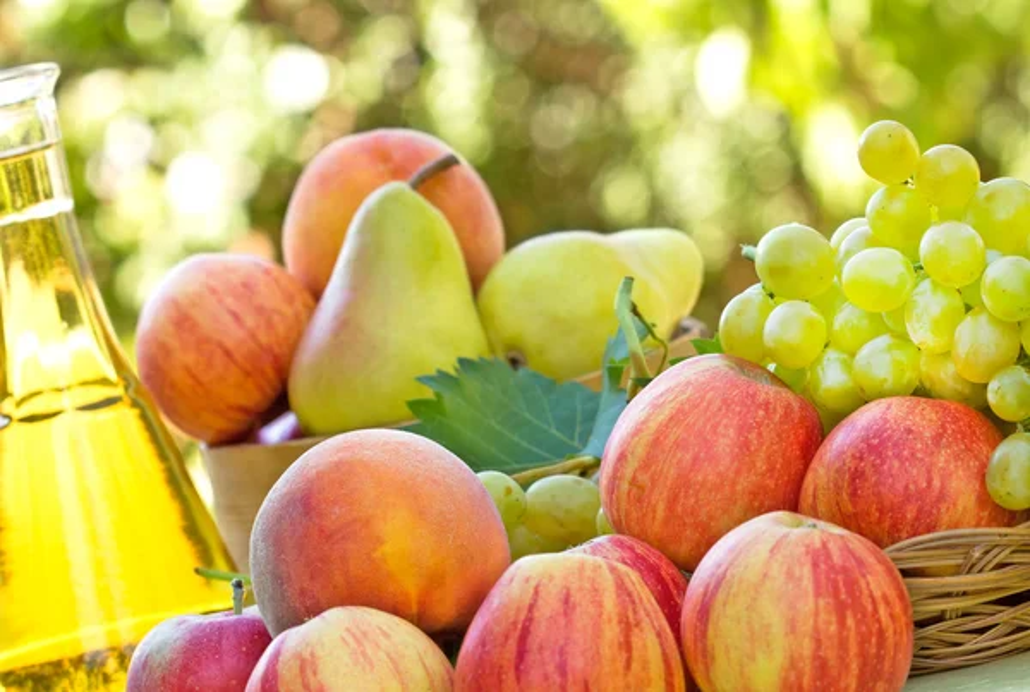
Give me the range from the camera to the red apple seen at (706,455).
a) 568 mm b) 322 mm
a
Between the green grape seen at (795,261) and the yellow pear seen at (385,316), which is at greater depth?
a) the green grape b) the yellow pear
b
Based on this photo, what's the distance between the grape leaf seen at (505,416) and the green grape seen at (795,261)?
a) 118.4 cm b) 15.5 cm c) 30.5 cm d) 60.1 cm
b
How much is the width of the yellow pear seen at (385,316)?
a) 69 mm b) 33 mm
a
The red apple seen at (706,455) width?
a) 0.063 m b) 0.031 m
a
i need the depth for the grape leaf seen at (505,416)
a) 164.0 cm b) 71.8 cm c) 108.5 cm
b
